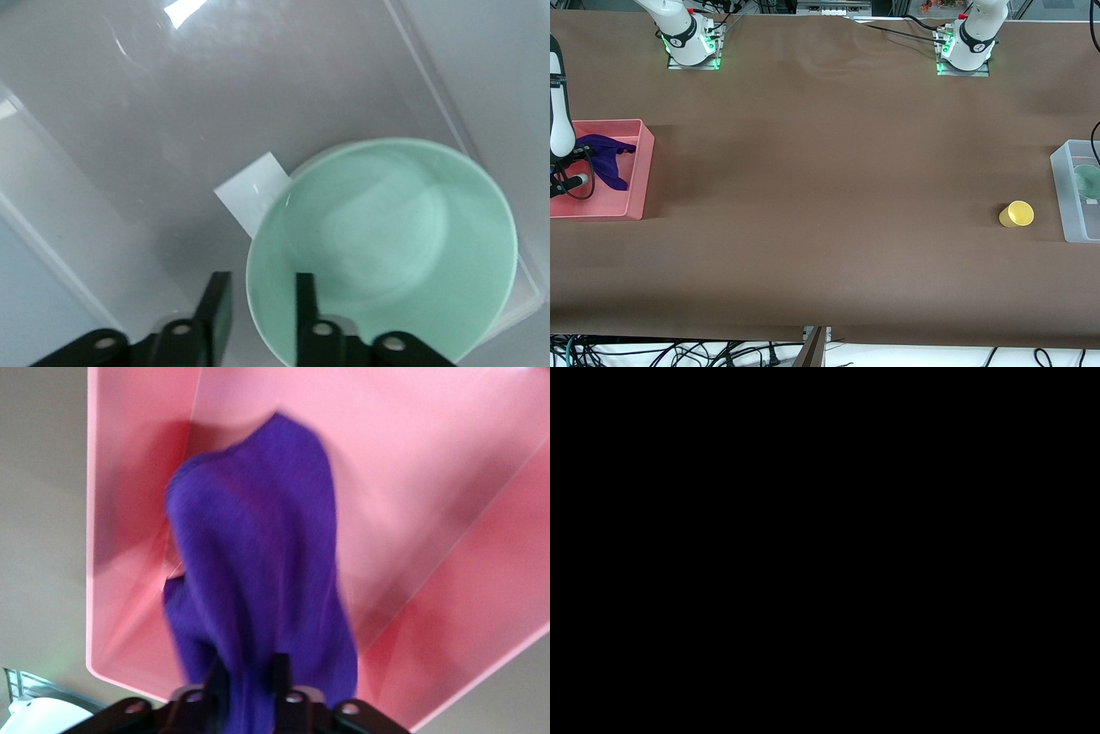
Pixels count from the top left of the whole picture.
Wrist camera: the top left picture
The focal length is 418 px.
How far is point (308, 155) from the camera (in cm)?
21.6
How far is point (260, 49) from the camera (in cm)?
20.1
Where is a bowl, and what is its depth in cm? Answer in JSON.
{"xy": [392, 242], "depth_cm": 22.8}
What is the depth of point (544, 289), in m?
0.25
